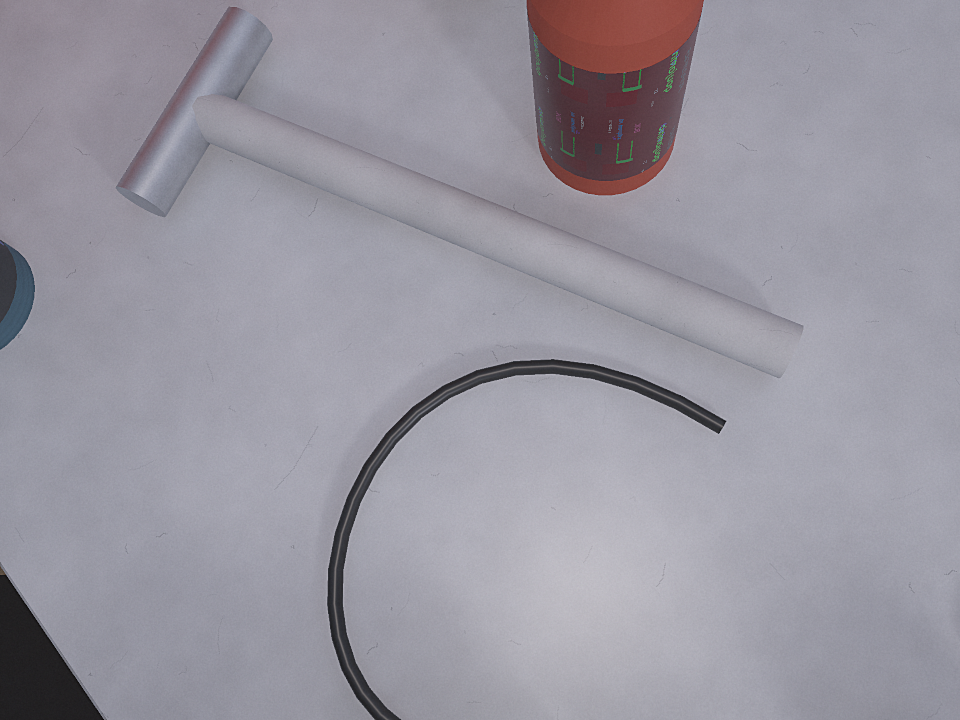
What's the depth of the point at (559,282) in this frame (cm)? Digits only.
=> 39.4
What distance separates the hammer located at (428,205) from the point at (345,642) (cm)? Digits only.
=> 19.7
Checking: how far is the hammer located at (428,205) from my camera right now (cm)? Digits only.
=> 40.3
